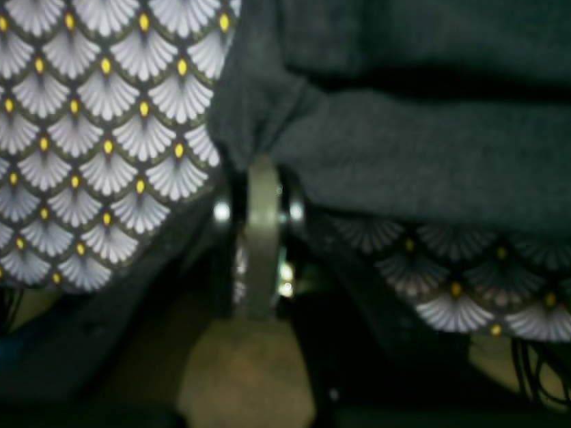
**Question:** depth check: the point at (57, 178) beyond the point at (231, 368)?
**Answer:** no

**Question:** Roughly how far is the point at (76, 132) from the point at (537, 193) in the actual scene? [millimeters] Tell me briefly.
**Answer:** Approximately 214 millimetres.

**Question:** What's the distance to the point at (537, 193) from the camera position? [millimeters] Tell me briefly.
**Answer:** Roughly 160 millimetres.

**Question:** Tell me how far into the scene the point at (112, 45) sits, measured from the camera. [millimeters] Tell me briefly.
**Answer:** Its depth is about 170 millimetres.

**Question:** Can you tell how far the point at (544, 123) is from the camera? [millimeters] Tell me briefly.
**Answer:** The camera is 163 millimetres from the point at (544, 123).

